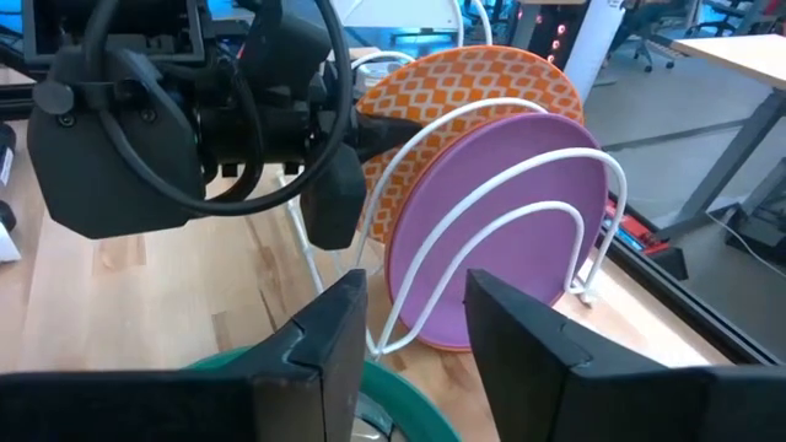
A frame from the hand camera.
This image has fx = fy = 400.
Tell me the along-axis distance from the gripper's tips to the orange plate near (462, 75). Use a full sentence.
Answer:
The forward offset of the orange plate near (462, 75) from the gripper's fingertips along the tool axis is 18.4 cm.
pointing at the orange plate near (462, 75): required horizontal and vertical move
Use a full sentence.
Answer:
In the wrist camera view, aligning the jaws with the orange plate near (462, 75) takes a move of 3.5 cm right and 5.1 cm up.
How far forward of the tool tip is the purple plate near (522, 253), along the tool axis? Use a full sentence.
Answer:
The axial distance from the jaws to the purple plate near (522, 253) is 18.8 cm.
Side of the purple plate near (522, 253) with respect to the end effector: left or right? Use a full sentence.
Answer:
From the hand's current position, the purple plate near (522, 253) is to the right.
